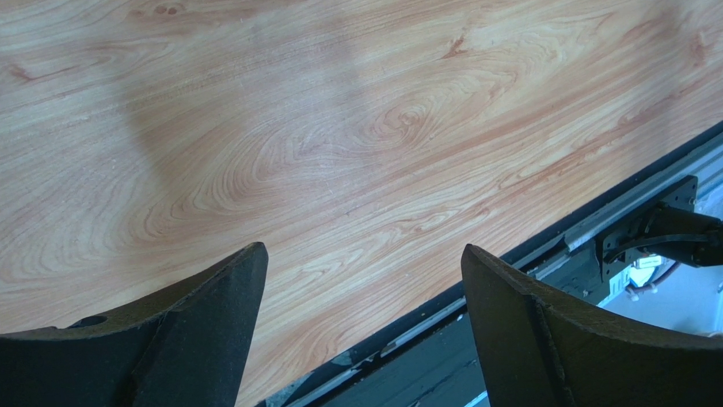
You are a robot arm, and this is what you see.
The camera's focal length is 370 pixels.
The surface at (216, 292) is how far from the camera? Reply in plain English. The z-distance from the camera to the surface at (216, 292) is 9.8 centimeters.
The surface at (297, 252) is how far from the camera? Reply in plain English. The z-distance from the camera to the surface at (297, 252) is 26.8 centimeters.
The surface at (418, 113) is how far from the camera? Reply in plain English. The z-distance from the camera to the surface at (418, 113) is 28.2 centimeters.
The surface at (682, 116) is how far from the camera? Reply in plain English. The z-distance from the camera to the surface at (682, 116) is 45.2 centimeters.
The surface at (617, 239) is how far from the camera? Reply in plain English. The z-distance from the camera to the surface at (617, 239) is 44.7 centimeters.
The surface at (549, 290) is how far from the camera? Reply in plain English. The z-distance from the camera to the surface at (549, 290) is 9.7 centimeters.
